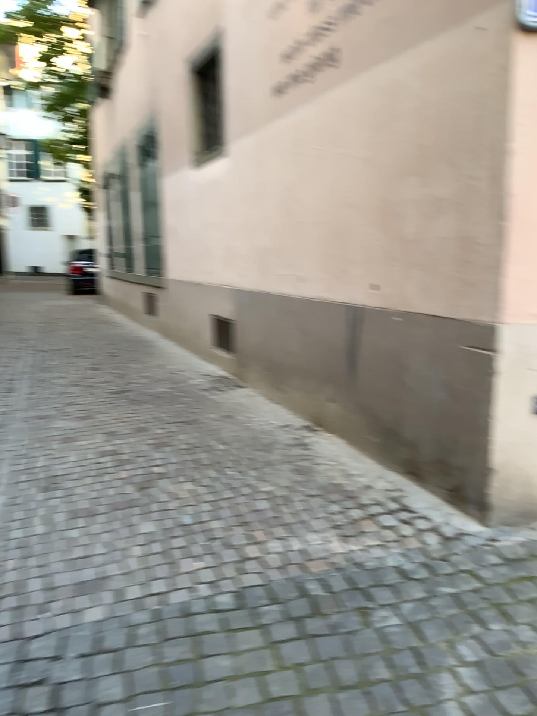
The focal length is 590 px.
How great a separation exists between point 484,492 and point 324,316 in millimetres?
1563

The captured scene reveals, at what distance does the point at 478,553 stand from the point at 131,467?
201 centimetres

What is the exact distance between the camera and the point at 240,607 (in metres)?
2.16

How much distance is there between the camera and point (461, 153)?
2.66m

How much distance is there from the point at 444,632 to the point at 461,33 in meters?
2.42

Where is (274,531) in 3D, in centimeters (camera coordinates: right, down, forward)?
(3, 83, 271)

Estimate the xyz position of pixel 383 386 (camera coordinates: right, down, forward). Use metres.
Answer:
(0.65, 0.20, 3.35)

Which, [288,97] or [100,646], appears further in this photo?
[288,97]

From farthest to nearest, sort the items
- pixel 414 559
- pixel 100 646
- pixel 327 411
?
1. pixel 327 411
2. pixel 414 559
3. pixel 100 646

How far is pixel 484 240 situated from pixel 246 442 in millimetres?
2034

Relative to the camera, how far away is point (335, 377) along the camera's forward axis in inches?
155

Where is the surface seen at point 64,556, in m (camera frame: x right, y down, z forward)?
(-0.87, 0.88, 2.54)

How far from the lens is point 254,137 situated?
4.55 metres

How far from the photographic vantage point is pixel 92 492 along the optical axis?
3.19 meters

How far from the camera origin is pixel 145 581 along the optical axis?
234 cm

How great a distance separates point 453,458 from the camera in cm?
295

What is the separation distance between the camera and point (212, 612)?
6.98 feet

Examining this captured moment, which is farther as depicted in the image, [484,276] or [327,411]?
[327,411]

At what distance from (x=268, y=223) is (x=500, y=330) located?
227 cm

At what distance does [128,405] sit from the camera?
473cm

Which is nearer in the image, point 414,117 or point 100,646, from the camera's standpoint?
point 100,646

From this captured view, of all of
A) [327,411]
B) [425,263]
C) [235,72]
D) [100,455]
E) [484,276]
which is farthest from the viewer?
[235,72]

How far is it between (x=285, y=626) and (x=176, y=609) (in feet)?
1.34
